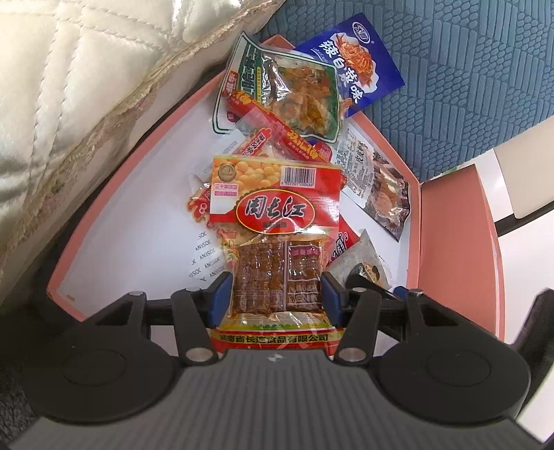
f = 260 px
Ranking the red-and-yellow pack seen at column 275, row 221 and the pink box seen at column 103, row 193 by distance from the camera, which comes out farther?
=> the red-and-yellow pack
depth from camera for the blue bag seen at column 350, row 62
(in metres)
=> 0.273 m
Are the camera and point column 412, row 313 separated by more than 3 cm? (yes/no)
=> yes
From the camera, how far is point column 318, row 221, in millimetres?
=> 175 mm
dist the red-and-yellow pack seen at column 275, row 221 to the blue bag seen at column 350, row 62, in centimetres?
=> 23.8 cm
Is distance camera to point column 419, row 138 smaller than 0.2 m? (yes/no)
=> no
